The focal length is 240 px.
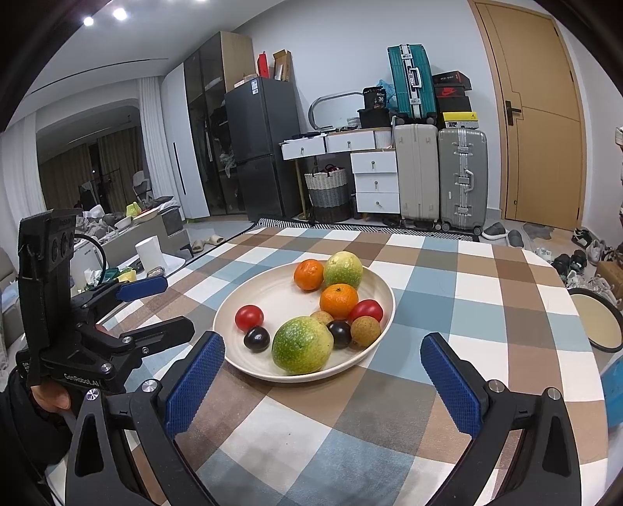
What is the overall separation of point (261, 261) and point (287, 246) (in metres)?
0.073

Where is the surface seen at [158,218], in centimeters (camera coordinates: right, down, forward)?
(-97.8, -30.1, 115.3)

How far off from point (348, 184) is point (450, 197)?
33.71 inches

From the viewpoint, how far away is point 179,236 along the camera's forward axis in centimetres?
163.9

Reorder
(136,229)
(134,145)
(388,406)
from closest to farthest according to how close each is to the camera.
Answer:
(388,406) < (136,229) < (134,145)

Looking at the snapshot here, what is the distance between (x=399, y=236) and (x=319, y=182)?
153.2cm

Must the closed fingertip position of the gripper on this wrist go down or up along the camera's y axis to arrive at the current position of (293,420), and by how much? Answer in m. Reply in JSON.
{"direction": "down", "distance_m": 0.082}

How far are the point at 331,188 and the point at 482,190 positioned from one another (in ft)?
3.777

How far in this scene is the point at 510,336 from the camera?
0.183 metres

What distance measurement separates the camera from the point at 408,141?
4.531 feet

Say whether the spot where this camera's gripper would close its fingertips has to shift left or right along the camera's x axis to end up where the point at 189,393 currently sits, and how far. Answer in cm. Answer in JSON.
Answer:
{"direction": "left", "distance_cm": 5.2}

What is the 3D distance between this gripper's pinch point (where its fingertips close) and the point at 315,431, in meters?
0.087

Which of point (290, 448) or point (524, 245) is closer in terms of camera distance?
point (290, 448)

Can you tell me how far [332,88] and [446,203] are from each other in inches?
58.28

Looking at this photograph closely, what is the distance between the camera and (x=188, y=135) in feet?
7.762

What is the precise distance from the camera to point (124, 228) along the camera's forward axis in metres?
1.062

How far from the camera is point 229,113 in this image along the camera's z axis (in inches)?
73.83

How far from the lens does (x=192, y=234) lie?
8.512 feet

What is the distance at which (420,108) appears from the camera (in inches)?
49.42

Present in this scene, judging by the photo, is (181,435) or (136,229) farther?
(136,229)

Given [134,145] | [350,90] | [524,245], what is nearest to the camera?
[524,245]

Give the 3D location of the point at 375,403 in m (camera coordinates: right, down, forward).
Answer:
(0.041, 0.105, 0.164)

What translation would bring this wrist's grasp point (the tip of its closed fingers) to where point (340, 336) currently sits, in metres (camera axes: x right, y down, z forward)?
(0.014, 0.024, 0.079)

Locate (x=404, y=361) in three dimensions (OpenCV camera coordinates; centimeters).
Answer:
(7.4, 8.3, 19.6)

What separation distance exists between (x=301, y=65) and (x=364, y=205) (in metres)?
1.647

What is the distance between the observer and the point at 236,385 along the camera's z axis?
0.640ft

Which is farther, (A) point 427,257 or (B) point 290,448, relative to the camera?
(A) point 427,257
